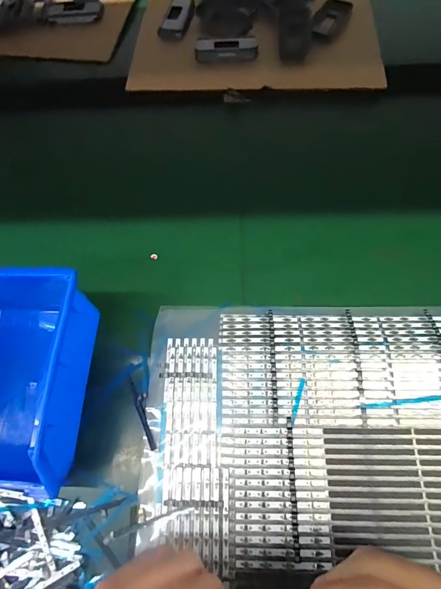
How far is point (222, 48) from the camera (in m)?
0.423
